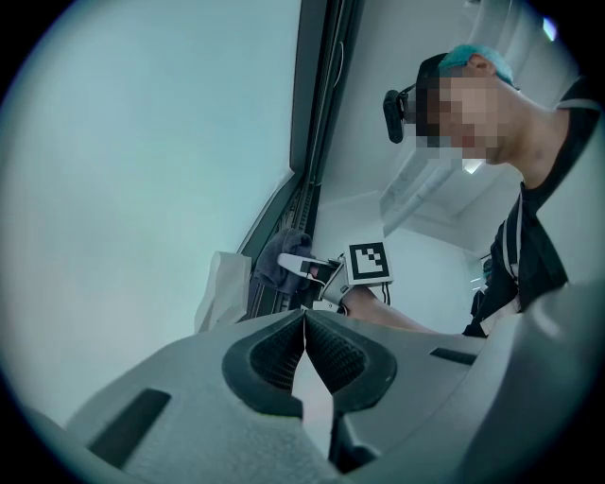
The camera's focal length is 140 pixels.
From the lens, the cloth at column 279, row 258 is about 259 millimeters away.
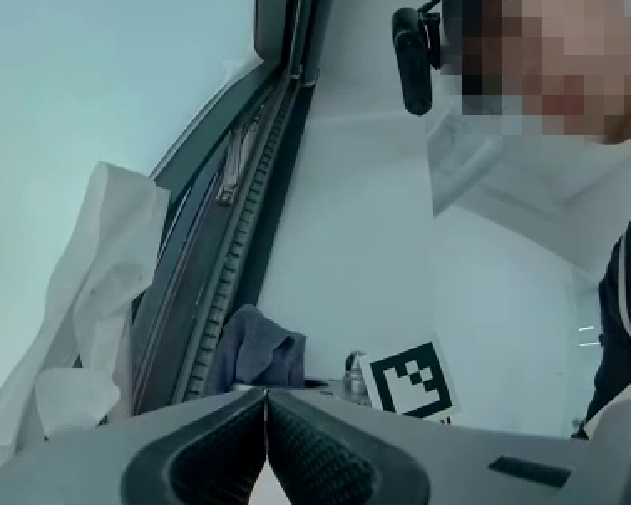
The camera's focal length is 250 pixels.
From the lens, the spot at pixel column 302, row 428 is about 77 millimeters away.
